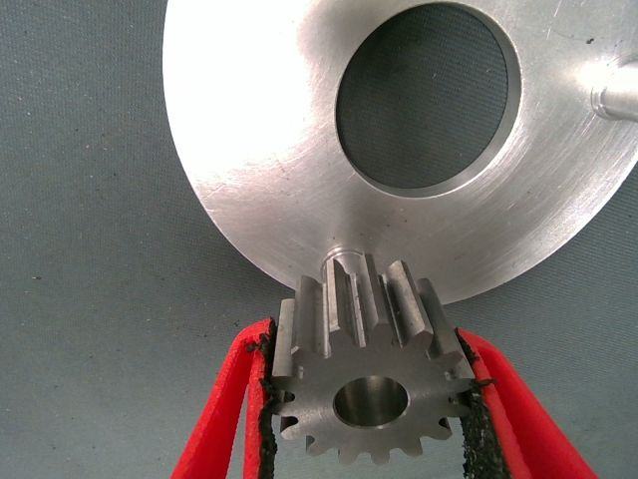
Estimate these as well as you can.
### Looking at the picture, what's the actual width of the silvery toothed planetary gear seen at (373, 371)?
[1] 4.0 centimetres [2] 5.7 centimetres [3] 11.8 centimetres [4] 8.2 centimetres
1

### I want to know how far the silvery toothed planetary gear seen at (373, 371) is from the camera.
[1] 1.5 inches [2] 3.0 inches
2

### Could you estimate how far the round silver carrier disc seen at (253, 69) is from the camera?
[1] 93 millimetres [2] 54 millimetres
1

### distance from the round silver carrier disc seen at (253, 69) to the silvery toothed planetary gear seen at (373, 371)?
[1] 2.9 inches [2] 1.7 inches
1

